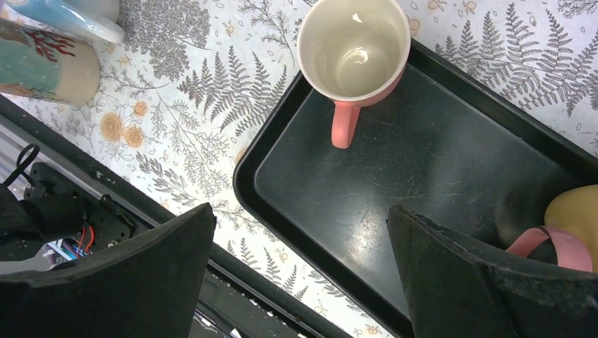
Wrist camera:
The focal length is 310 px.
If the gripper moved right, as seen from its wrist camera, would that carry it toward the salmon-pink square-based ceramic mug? yes
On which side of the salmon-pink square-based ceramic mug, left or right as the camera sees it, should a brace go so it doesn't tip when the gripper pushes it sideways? right
